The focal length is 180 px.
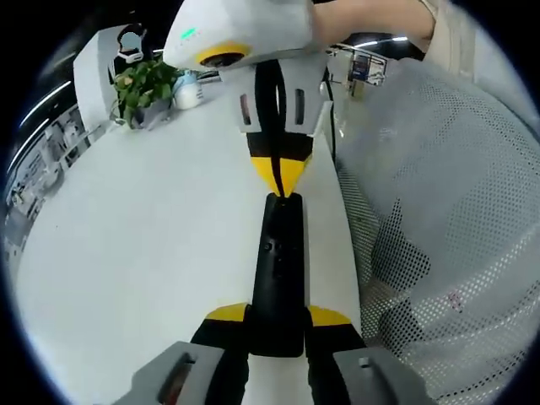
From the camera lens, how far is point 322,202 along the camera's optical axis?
19.7cm

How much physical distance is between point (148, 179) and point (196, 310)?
0.229 metres

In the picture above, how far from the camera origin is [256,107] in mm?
116

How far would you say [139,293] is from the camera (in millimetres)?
119

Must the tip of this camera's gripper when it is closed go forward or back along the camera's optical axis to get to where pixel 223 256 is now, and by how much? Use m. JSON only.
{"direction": "forward", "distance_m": 0.027}

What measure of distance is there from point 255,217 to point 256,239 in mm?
27

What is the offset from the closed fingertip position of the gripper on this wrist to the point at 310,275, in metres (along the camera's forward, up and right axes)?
(0.018, 0.002, 0.029)

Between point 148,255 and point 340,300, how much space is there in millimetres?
189

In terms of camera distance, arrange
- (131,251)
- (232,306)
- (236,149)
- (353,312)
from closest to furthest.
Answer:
(232,306) < (353,312) < (131,251) < (236,149)

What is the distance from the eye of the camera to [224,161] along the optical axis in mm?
248

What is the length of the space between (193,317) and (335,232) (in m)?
0.152

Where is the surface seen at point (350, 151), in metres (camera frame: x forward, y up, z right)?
(0.236, 0.098, 0.105)

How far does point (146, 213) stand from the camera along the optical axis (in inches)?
7.16

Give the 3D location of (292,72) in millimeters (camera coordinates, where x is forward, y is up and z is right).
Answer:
(86, 94, 8)

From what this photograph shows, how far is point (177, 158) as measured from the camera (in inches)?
10.31

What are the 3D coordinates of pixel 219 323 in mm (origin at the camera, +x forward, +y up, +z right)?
(74, -53, -30)

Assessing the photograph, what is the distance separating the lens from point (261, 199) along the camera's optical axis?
0.198 meters

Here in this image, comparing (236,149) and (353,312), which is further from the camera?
(236,149)

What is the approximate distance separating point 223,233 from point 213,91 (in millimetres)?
935

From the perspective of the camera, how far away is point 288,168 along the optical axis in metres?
0.140

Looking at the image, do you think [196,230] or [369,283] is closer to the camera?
[369,283]

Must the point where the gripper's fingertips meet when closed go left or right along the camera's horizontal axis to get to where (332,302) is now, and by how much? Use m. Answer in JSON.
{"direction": "right", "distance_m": 0.044}

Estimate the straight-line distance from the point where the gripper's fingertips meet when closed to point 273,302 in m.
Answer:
0.015

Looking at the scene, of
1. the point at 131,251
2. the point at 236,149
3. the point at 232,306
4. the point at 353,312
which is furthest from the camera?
the point at 236,149

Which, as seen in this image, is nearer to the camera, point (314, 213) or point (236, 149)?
point (314, 213)

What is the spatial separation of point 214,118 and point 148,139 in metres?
0.188

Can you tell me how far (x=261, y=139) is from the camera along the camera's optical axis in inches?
5.29
